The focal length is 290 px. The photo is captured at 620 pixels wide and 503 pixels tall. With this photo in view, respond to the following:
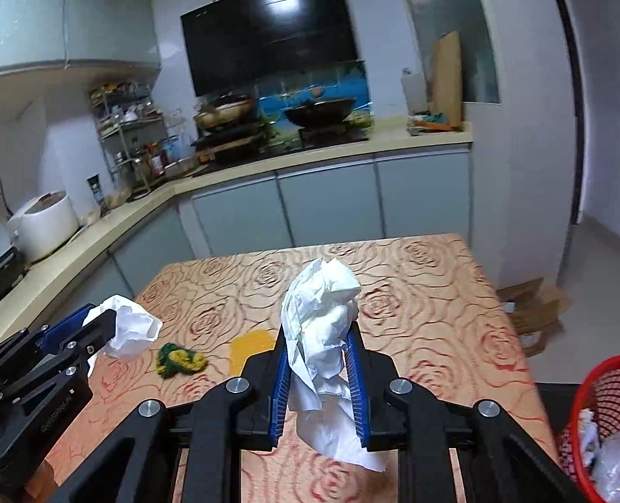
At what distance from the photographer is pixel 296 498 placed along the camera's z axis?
6.76 inches

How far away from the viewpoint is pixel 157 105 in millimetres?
1361

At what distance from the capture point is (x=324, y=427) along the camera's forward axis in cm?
9.9

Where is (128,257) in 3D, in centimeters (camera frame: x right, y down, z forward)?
(-56.3, 1.3, 77.1)

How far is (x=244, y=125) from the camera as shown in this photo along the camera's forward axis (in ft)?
3.753

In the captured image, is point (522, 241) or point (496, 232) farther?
point (496, 232)

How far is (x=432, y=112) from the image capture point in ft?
3.722

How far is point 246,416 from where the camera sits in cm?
6.8

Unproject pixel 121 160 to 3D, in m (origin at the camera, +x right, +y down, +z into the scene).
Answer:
(-0.898, -0.440, 1.119)

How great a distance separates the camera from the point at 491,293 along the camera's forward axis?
13.04 inches

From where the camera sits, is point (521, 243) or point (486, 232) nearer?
point (521, 243)

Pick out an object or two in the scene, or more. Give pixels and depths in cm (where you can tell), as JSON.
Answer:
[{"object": "green-and-yellow scrubber", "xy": [178, 359], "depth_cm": 31.2}, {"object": "taller crumpled tissue", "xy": [322, 324]}]

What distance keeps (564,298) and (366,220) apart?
0.845 m

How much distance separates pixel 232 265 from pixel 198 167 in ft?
3.228

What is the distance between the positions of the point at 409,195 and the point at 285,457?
0.990 metres

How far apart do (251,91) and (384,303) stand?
4.631 feet

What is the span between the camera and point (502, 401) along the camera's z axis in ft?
0.655

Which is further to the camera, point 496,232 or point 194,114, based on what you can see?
point 194,114
